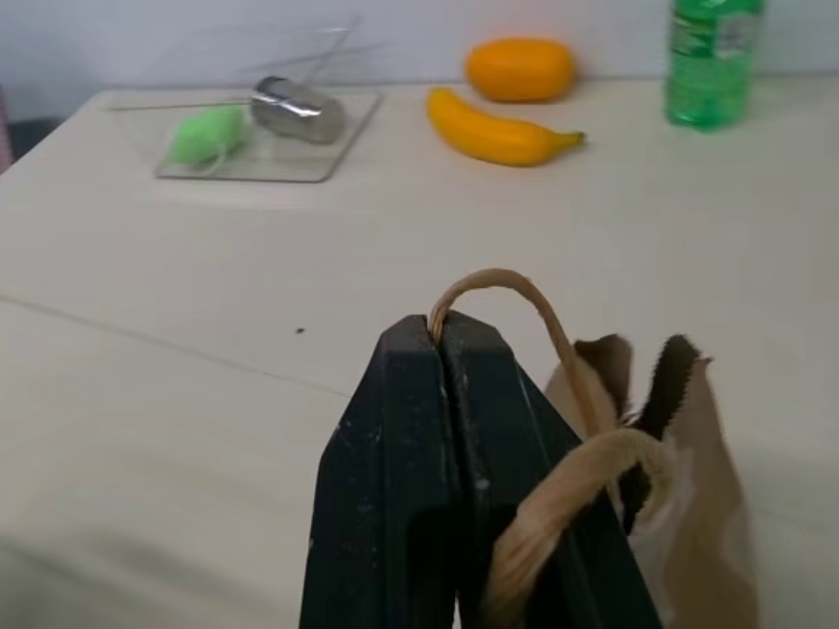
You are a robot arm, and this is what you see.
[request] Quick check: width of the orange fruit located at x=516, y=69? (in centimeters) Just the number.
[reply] 5.9
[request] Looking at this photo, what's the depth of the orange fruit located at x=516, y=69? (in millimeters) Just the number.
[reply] 550
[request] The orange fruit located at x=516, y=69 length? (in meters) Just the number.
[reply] 0.106
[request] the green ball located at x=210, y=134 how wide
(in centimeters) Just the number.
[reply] 5.2
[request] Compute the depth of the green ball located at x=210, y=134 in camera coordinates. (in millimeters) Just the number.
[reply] 613
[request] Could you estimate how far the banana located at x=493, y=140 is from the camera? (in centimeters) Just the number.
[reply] 51.2
